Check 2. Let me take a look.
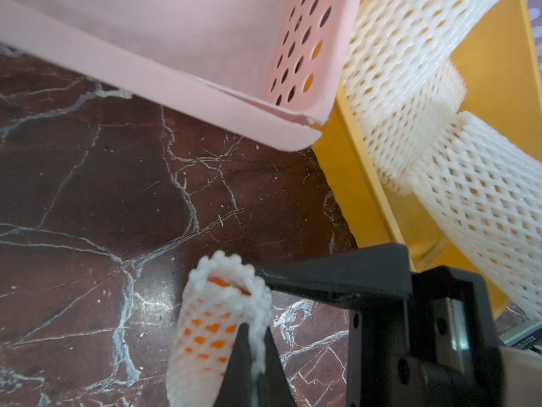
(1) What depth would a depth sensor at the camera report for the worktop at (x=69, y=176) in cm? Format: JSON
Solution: {"value_cm": 12.9}
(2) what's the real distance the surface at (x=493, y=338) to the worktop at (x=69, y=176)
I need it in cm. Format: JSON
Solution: {"value_cm": 21.5}
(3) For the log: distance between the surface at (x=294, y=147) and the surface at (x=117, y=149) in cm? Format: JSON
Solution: {"value_cm": 11.6}
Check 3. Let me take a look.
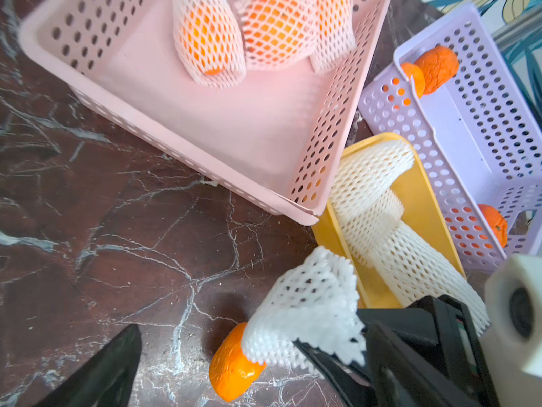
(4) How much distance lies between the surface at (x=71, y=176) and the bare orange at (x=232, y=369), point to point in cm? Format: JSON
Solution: {"value_cm": 22.0}
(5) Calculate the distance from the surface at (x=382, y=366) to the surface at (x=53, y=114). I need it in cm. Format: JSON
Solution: {"value_cm": 30.7}
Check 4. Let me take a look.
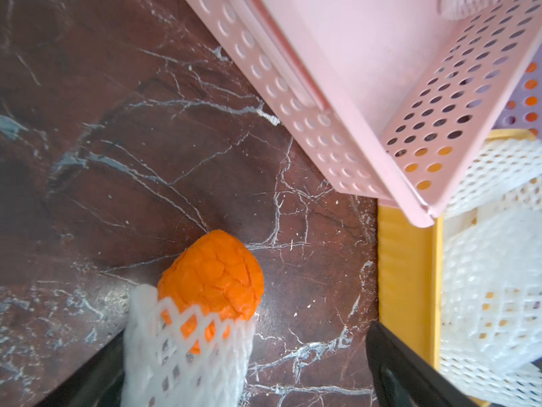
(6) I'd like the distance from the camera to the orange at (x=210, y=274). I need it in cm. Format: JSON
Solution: {"value_cm": 11.4}
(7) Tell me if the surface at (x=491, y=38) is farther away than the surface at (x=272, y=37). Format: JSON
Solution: {"value": true}
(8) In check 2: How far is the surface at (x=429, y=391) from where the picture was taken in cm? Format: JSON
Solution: {"value_cm": 7.9}
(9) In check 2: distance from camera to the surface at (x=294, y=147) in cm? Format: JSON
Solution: {"value_cm": 9.2}
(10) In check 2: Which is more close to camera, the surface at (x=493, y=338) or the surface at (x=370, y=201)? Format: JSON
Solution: {"value": "surface at (x=493, y=338)"}
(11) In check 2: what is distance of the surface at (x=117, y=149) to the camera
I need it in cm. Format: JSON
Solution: {"value_cm": 13.7}
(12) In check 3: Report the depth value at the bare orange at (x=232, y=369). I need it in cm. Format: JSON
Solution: {"value_cm": 18.7}
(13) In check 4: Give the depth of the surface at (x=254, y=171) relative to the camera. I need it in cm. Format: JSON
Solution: {"value_cm": 17.9}
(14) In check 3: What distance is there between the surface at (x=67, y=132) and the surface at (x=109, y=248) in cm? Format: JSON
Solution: {"value_cm": 11.3}
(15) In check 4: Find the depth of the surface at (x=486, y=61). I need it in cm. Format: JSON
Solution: {"value_cm": 19.5}
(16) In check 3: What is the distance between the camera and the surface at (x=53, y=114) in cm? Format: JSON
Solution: {"value_cm": 20.2}
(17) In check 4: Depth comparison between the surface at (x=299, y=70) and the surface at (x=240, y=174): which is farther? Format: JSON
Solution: {"value": "surface at (x=240, y=174)"}
